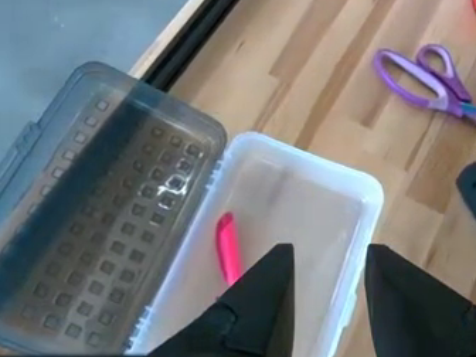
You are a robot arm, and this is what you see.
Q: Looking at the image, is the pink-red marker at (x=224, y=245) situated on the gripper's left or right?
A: left
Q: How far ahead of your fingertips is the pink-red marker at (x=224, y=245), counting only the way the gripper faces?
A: 23.7 cm
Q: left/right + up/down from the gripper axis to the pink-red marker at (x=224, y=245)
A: left 6.8 cm; down 11.4 cm
